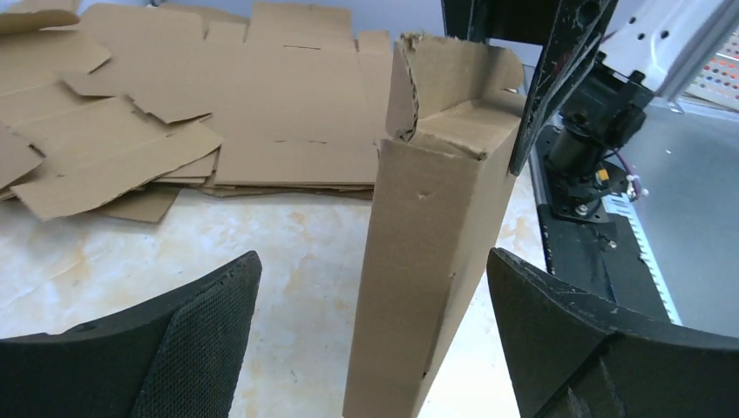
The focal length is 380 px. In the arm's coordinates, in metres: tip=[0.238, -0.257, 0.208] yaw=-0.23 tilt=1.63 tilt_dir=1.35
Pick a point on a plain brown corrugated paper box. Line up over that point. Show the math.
Plain brown corrugated paper box: at (444, 180)
Where the gripper would land: (375, 257)
Gap right in the picture: about 0.016 m
Gap up in the picture: about -0.004 m
Picture right, in the arm's axes = (cos(yaw), sin(yaw)) = (cos(-0.23), sin(-0.23)) = (0.974, -0.228)
Picture up, in the arm's axes = (-sin(yaw), cos(yaw)) = (0.228, 0.974)
Move = gap right * picture right + gap up * picture up = 0.016 * (0.974, -0.228) + (-0.004) * (0.228, 0.974) = (0.015, -0.008) m
Target = tip + move = (0.238, -0.257) + (0.015, -0.008) = (0.253, -0.265) m
Length of the move = sqrt(0.015^2 + (-0.008)^2) = 0.017 m
Lined up before moving (within 0.02 m)? 0.017 < 0.02, so yes
